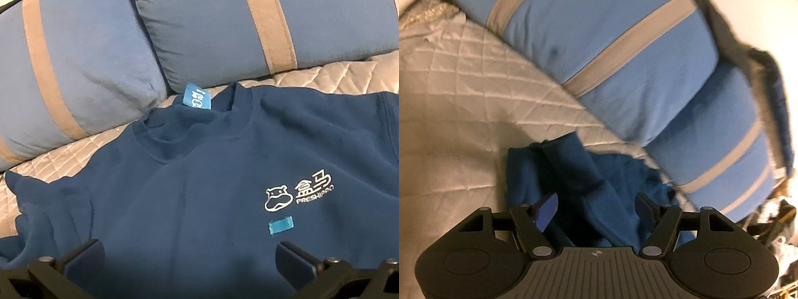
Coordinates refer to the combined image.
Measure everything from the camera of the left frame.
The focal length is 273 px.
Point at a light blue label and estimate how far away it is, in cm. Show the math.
Pixel: (197, 96)
Endpoints: (183, 93), (211, 100)
Apparent size = √((211 - 183)² + (100 - 93)²) = 29 px
True size ≈ 3.7 cm
Depth = focal length · true size / apparent size = 273 · 3.7 / 29 = 34.8 cm
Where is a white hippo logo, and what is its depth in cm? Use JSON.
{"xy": [298, 195], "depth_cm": 21.1}
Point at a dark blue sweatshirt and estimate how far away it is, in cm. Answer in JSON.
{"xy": [211, 168], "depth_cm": 27.3}
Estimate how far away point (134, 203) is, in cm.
26.8
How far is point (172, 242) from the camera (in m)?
0.23
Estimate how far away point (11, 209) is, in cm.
43.0
